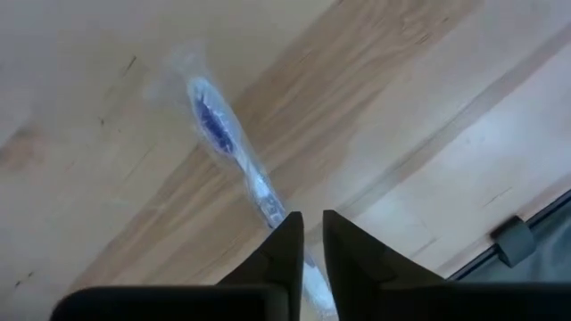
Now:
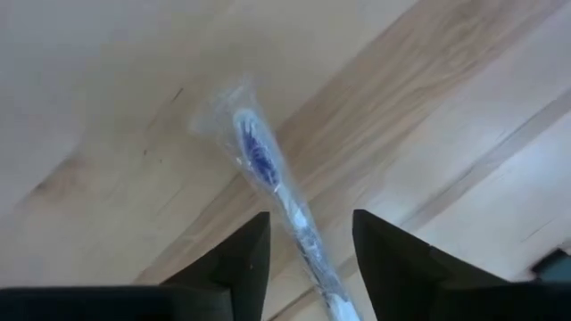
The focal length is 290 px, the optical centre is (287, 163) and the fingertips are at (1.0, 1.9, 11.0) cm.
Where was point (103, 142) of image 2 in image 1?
[58, 112]
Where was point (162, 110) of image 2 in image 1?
[117, 78]
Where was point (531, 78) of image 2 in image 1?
[485, 49]
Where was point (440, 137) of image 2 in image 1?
[400, 107]
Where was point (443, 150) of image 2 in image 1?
[404, 119]
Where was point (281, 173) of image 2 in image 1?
[240, 142]
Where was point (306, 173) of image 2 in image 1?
[267, 143]
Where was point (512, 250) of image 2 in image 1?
[472, 217]
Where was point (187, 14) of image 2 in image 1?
out of view
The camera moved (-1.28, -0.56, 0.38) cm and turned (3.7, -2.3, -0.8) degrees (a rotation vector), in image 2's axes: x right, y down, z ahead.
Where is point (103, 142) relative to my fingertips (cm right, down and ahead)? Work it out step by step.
In image 1: (58, 112)
Lens distortion: small
Corrected for the turn = (58, 112) rotated by (-3.7, 2.3, 0.8) degrees = (79, 129)
Disparity in x = 79 - 103 = -24 px
Pixels from centre = 79 - 287 = -208 px
Depth = (focal length * move right - pixels from centre * move ahead) / disparity = (290 * (-1.28) - (-208) * 0.38) / (-24) = (-371.2 - (-79.04)) / (-24) = -292.16 / (-24) = 12.2 cm
Right of the camera = (x - centre x) * depth / focal length = (103 - 287) * 12.2 / 290 = -7.7 cm
Down from the camera = (y - centre y) * depth / focal length = (142 - 163) * 12.2 / 290 = -0.9 cm
From the fingertips = (right, down, depth) - fingertips = (-7.7, -0.9, 12.2) - (1.0, 1.9, 11.0) = (-8.7, -2.8, 1.2) cm
Would closing now pinch that exact spot? no
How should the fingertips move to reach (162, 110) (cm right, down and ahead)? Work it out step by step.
In image 1: (117, 78)
Lens distortion: small
Corrected for the turn = (117, 78) rotated by (-3.7, 2.3, 0.8) degrees = (136, 97)
Disparity in x = 136 - 162 = -26 px
Pixels from centre = 136 - 287 = -151 px
Depth = (focal length * move right - pixels from centre * move ahead) / disparity = (290 * (-1.28) - (-151) * 0.38) / (-26) = (-371.2 - (-57.38)) / (-26) = -313.82 / (-26) = 12.1 cm
Right of the camera = (x - centre x) * depth / focal length = (162 - 287) * 12.1 / 290 = -5.2 cm
Down from the camera = (y - centre y) * depth / focal length = (110 - 163) * 12.1 / 290 = -2.2 cm
From the fingertips = (right, down, depth) - fingertips = (-5.2, -2.2, 12.1) - (1.0, 1.9, 11.0) = (-6.2, -4.1, 1.1) cm
Would closing now pinch that exact spot? no
